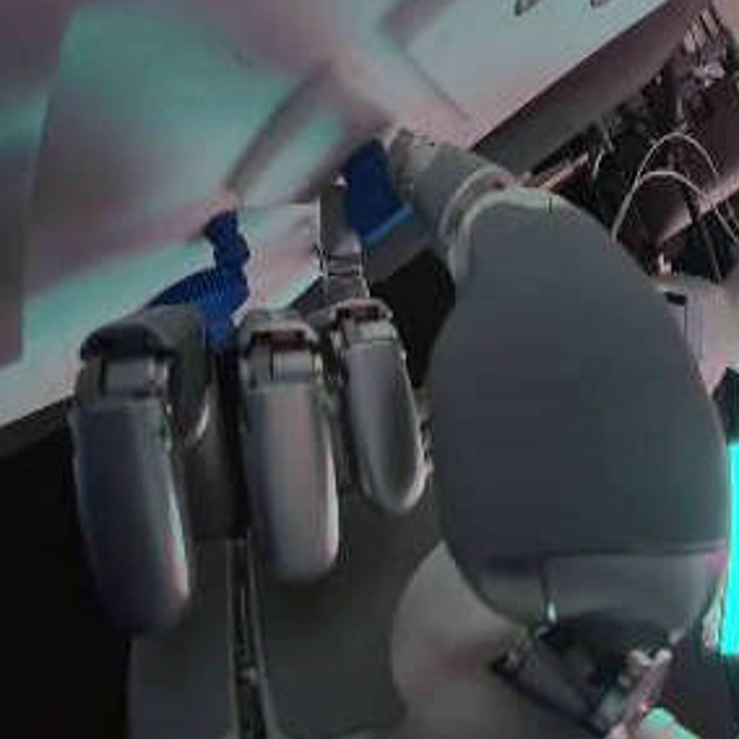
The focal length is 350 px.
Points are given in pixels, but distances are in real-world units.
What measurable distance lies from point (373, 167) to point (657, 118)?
2.348 feet

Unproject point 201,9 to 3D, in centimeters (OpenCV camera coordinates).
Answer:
(-3.4, -5.0, 4.6)

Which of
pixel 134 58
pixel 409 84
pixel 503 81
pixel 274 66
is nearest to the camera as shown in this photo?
pixel 134 58

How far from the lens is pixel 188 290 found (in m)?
0.149

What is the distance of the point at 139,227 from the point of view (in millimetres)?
96

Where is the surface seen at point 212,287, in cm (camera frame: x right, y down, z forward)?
(-7.4, -2.8, 15.5)

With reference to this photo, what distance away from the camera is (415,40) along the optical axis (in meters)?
0.075

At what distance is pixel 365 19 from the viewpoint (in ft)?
0.223

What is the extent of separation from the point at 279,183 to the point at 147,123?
0.052 m

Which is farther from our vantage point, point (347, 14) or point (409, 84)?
point (409, 84)

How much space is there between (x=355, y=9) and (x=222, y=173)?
58 millimetres

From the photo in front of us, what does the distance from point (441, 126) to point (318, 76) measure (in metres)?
0.086

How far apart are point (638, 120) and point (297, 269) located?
2.253ft

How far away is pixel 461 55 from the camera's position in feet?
0.300

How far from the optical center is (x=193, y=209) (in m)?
0.106

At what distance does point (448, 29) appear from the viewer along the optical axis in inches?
2.98

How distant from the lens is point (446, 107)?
13.1 centimetres

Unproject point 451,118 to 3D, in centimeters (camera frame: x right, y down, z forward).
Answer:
(3.7, -9.5, 14.4)

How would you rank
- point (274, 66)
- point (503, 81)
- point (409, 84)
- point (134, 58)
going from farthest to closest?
point (503, 81) > point (409, 84) > point (274, 66) > point (134, 58)

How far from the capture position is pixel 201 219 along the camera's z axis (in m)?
0.116

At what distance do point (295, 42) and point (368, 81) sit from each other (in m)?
0.030

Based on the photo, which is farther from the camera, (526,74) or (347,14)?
(526,74)

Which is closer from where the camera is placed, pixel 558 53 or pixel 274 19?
pixel 274 19
